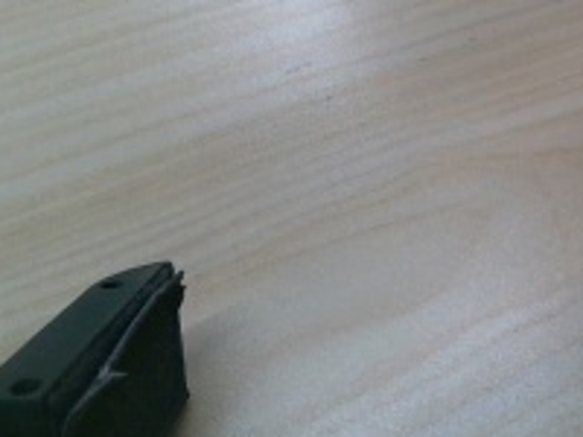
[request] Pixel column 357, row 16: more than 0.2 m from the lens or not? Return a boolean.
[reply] false
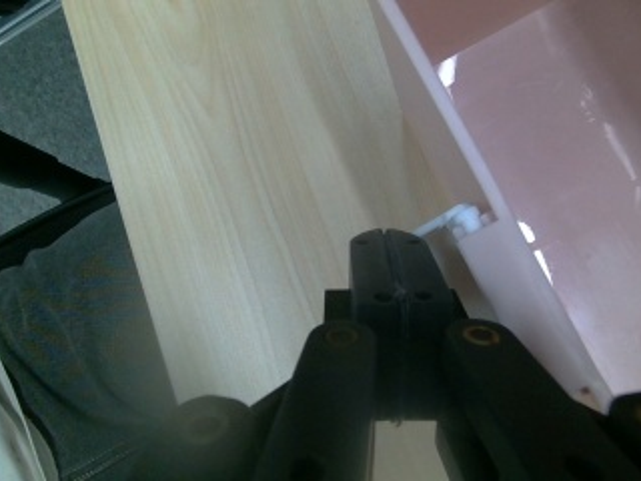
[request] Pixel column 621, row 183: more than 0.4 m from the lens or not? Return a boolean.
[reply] false
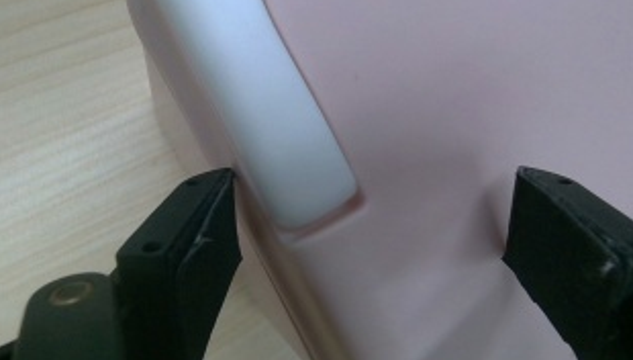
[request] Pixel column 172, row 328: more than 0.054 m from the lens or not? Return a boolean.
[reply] true
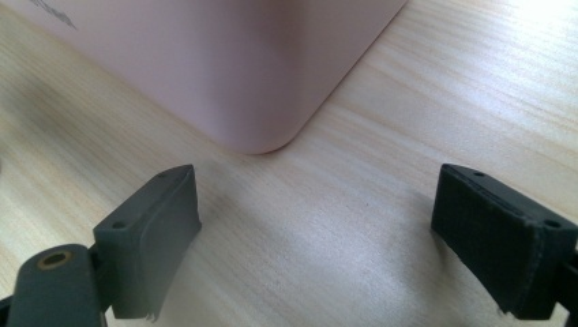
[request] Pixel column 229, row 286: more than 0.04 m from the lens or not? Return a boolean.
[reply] true
